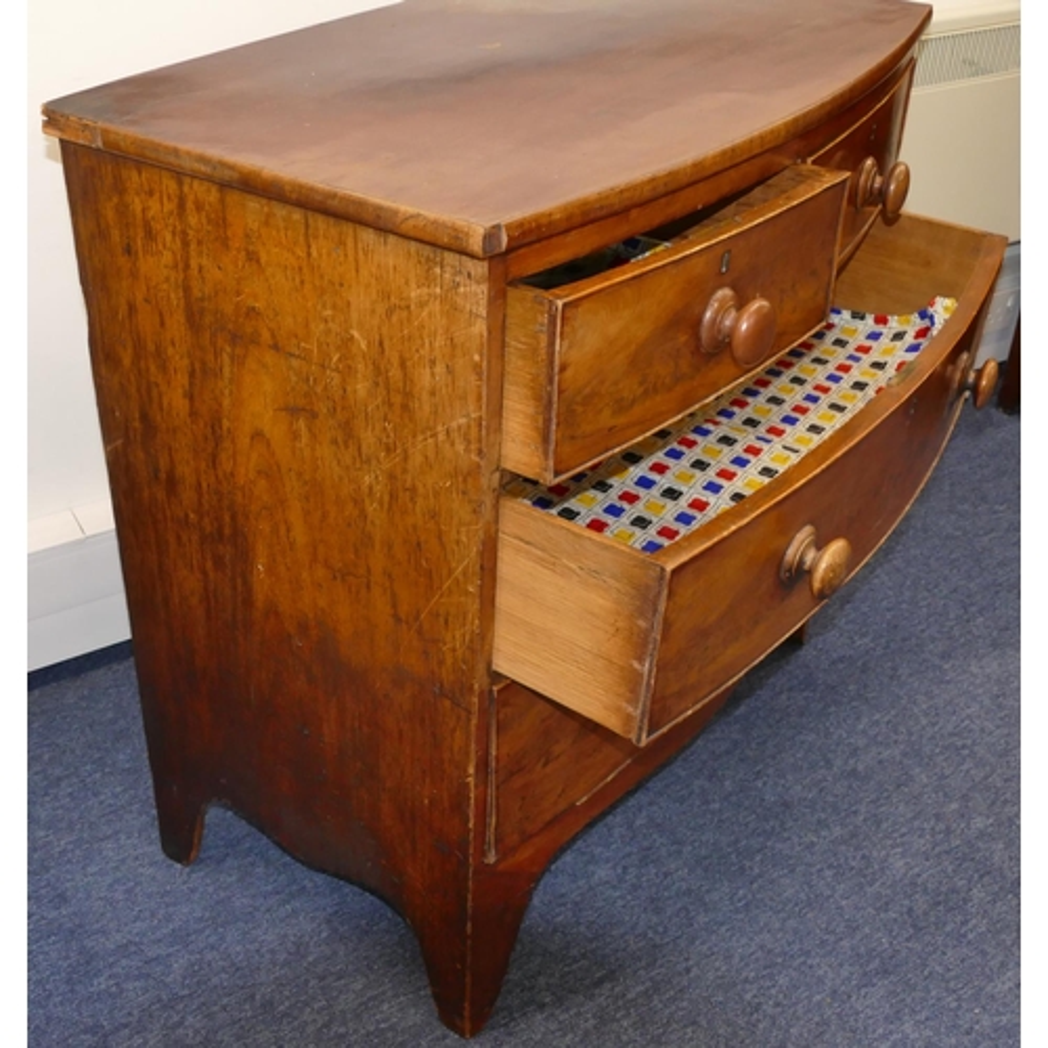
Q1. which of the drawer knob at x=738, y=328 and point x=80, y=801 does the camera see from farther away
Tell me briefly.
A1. It's point x=80, y=801.

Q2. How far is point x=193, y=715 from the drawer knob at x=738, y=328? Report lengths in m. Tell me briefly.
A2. Around 0.69 m, point to point.

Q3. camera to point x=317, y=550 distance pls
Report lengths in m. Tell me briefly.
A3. Somewhere near 1.77 m.

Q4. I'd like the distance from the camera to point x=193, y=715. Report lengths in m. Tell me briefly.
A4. It's roughly 2.01 m from the lens.

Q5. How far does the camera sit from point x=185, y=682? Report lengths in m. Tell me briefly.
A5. The depth is 2.00 m.

